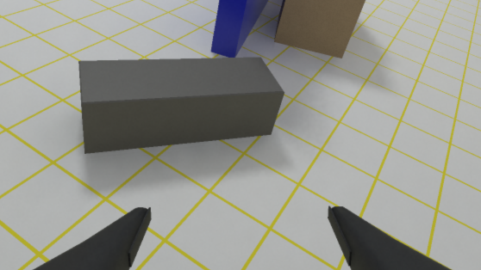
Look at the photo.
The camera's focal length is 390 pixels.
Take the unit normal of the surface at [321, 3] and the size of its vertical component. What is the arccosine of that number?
90°
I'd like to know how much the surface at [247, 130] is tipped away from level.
90°
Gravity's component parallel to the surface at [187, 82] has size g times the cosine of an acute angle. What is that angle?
90°
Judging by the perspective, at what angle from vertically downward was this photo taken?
49°
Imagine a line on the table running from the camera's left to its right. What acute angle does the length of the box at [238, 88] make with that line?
19°
